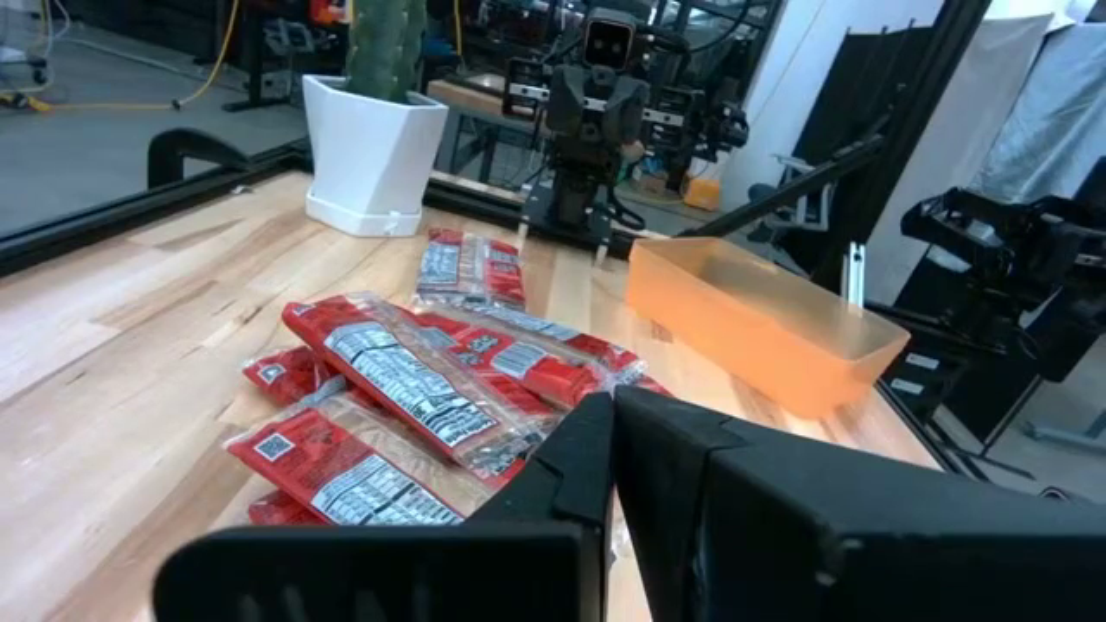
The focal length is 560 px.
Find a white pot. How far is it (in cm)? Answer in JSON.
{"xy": [374, 135], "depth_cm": 55.5}
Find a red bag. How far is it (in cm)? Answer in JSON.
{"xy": [470, 270], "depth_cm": 56.1}
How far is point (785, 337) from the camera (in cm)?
49.1
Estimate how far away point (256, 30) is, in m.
4.01
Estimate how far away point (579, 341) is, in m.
0.45
